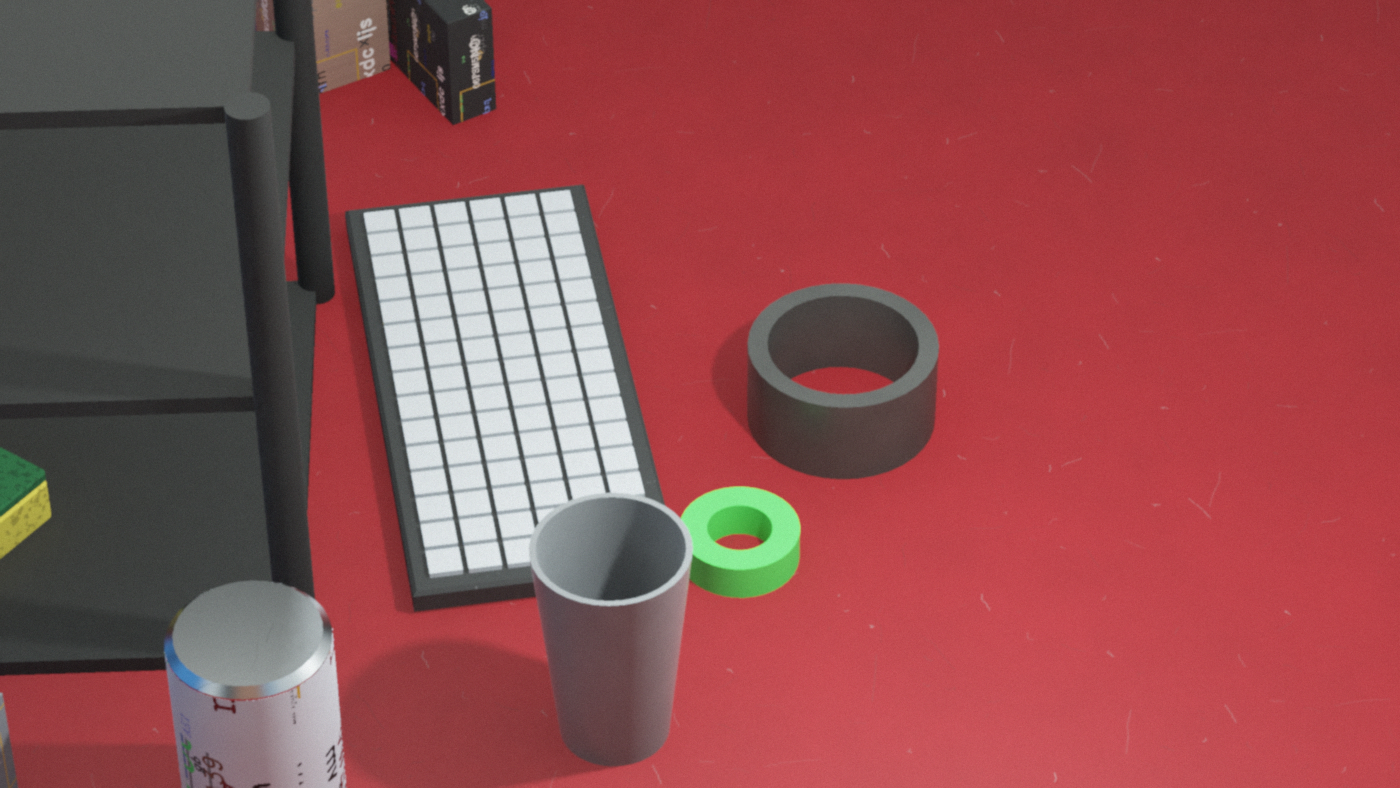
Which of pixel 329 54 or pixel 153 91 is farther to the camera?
pixel 329 54

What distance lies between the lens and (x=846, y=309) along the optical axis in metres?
2.011

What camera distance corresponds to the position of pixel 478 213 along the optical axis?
210.6 cm

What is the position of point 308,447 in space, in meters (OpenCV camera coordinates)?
(-0.196, 0.027, 1.977)

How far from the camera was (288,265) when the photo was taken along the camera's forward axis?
6.889 ft

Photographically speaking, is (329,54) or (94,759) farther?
(329,54)

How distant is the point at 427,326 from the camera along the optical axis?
2035 millimetres

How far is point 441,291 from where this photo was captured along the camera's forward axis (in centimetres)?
205.7

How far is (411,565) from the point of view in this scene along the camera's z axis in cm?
190.6

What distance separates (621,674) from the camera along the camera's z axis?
1.776 metres

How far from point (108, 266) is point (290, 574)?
166mm

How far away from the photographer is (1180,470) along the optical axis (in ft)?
6.486

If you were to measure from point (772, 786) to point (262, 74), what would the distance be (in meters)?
0.438

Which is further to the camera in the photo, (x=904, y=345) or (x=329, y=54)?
(x=329, y=54)

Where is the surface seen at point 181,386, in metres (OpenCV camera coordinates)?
(-0.232, -0.003, 1.766)

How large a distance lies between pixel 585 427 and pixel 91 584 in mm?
258

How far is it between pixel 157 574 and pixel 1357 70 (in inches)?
29.92
